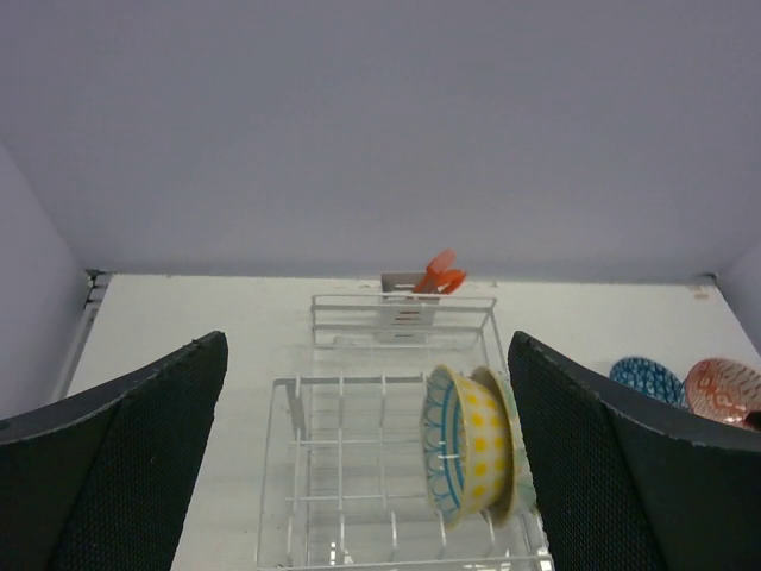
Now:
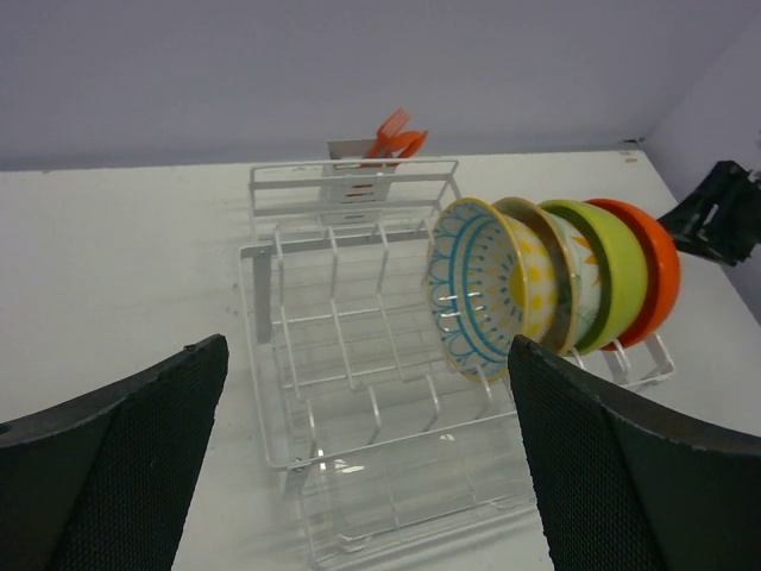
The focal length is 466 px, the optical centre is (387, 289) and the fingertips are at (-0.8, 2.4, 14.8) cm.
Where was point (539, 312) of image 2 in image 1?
[484, 477]
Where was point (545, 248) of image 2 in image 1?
[500, 419]
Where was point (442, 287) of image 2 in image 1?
[436, 429]
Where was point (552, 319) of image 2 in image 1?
[502, 482]
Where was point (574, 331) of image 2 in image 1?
[517, 499]
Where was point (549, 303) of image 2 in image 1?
[498, 469]
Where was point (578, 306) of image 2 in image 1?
[521, 476]
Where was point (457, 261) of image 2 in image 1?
[449, 409]
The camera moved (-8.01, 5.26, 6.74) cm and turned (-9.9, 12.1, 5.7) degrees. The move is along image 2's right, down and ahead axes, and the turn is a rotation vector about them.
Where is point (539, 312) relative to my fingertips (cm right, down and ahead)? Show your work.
Same point in image 1: (484, 477)
Lens distortion: small
Corrected for the turn = (484, 477) rotated by (9.9, -12.1, -5.7) degrees = (395, 380)
Shift in x = 395 − 539 = -144 px
Pixels from centre = 395 − 387 = 8 px
Depth = (focal length × move right − pixels from centre × move ahead) / shift = (466 × (-8.01) − 8 × 6.74) / (-144) = (-3732.66 − 53.92) / (-144) = -3786.58 / (-144) = 26.3 cm
Right of the camera = (x − centre x) × depth / focal length = (539 − 387) × 26.3 / 466 = 8.6 cm
Down from the camera = (y − centre y) × depth / focal length = (312 − 289) × 26.3 / 466 = 1.3 cm
From the fingertips = (right, down, depth) − fingertips = (8.6, 1.3, 26.3) − (-0.8, 2.4, 14.8) = (9.4, -1.1, 11.5) cm
Between the fingers? no
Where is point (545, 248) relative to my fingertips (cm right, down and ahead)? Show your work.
Same point in image 1: (500, 419)
Lens distortion: small
Corrected for the turn = (500, 419) rotated by (9.9, -12.1, -5.7) degrees = (405, 326)
Shift in x = 405 − 545 = -140 px
Pixels from centre = 405 − 387 = 18 px
Depth = (focal length × move right − pixels from centre × move ahead) / shift = (466 × (-8.01) − 18 × 6.74) / (-140) = (-3732.66 − 121.32) / (-140) = -3853.98 / (-140) = 27.5 cm
Right of the camera = (x − centre x) × depth / focal length = (545 − 387) × 27.5 / 466 = 9.3 cm
Down from the camera = (y − centre y) × depth / focal length = (248 − 289) × 27.5 / 466 = -2.4 cm
From the fingertips = (right, down, depth) − fingertips = (9.3, -2.4, 27.5) − (-0.8, 2.4, 14.8) = (10.1, -4.8, 12.7) cm
Between the fingers? no
